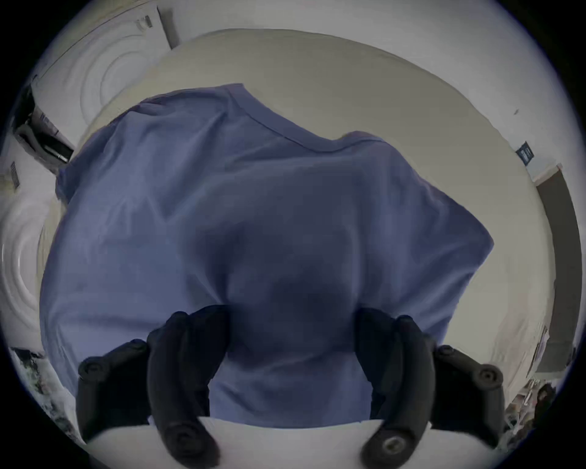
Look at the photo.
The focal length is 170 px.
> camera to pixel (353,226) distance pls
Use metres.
Roughly 0.118m
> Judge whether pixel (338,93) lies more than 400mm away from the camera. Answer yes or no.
No
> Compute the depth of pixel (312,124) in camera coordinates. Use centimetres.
Roughly 15.1cm
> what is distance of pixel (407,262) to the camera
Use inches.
Roughly 4.7in
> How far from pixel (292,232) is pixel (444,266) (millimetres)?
Roughly 139mm
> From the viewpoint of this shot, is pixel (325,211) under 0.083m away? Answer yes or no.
No
